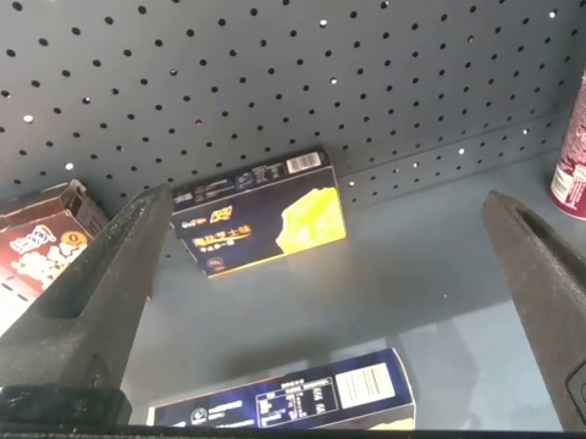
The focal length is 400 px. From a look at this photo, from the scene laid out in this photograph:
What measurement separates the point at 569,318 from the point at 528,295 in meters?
0.017

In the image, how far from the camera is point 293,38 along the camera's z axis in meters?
0.322

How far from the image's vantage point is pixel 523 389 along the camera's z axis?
0.311 meters

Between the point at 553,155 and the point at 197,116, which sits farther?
the point at 553,155

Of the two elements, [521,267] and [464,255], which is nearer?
[521,267]

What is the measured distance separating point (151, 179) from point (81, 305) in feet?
1.075

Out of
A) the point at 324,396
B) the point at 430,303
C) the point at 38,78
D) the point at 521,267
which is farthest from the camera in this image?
the point at 430,303

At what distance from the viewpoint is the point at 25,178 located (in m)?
0.361

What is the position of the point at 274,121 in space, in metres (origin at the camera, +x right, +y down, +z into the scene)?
(-0.018, -0.091, 0.373)

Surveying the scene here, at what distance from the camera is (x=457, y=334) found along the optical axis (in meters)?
0.349

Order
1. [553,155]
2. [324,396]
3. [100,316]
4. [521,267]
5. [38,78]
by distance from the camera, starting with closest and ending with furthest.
1. [100,316]
2. [521,267]
3. [324,396]
4. [38,78]
5. [553,155]

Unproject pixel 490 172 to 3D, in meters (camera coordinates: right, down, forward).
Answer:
(0.228, -0.054, 0.461)

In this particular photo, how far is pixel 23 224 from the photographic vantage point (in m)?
0.343

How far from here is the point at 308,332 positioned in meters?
0.379

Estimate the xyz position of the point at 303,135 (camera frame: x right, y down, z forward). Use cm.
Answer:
(1.0, -8.1, 39.0)

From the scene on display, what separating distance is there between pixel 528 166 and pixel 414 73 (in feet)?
0.646

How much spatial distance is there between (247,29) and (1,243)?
0.287 metres

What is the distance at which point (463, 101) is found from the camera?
39.5 cm

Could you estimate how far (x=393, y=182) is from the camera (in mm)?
453

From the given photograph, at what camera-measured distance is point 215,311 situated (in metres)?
0.416

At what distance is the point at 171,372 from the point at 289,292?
13.9cm

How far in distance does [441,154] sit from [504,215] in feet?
1.139

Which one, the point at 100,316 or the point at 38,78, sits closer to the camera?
the point at 100,316
